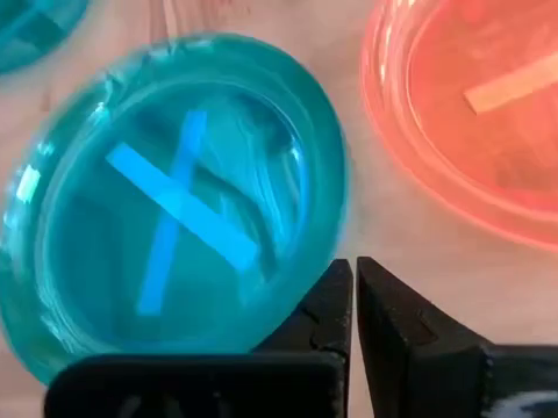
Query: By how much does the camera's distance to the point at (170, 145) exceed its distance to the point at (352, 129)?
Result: 29 mm
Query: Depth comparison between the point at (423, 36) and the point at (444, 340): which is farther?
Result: The point at (423, 36)
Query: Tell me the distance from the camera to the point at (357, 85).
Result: 159 mm
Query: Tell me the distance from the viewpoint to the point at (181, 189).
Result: 169 mm
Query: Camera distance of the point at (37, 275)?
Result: 175 mm
